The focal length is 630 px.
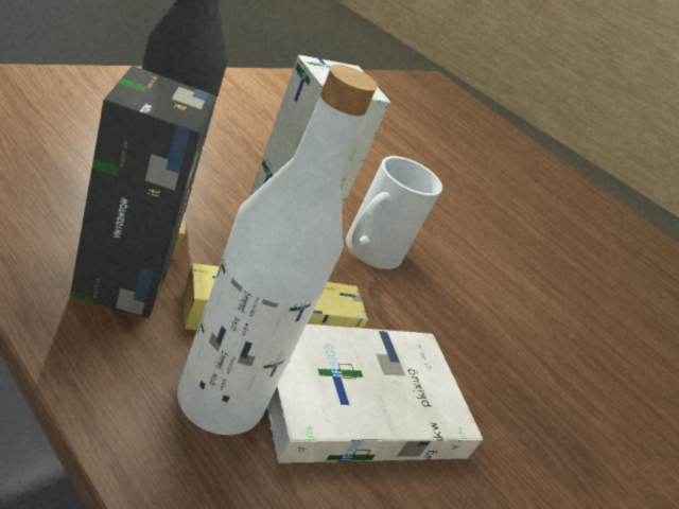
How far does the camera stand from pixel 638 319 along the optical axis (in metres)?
0.918

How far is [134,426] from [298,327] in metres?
0.155

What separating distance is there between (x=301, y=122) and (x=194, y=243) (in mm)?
181

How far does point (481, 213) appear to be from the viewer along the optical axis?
0.995 metres

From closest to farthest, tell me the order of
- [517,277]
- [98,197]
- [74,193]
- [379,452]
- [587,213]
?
[98,197]
[379,452]
[74,193]
[517,277]
[587,213]

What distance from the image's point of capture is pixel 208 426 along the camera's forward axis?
0.504m

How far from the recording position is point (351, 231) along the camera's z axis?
0.781 metres

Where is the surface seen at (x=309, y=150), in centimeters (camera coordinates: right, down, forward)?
(-1.8, -6.4, 38.6)

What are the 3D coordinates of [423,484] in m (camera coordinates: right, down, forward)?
(0.073, 0.198, 0.546)

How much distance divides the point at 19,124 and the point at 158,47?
26.0 centimetres

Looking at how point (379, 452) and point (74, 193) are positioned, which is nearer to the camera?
point (379, 452)

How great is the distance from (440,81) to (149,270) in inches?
42.18

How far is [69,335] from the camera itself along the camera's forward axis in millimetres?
529

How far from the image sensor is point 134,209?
19.88 inches

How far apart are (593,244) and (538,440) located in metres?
0.521

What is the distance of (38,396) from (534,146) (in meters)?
1.121

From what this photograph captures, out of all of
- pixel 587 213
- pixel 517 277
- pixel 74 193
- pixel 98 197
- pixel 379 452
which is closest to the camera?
pixel 98 197

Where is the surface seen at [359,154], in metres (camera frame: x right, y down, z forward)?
(0.020, -0.101, 0.638)

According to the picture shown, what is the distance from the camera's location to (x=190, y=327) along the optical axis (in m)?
0.581

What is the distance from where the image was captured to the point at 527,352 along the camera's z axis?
2.471 feet

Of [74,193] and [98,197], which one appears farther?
[74,193]

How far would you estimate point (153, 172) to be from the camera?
48.5 centimetres
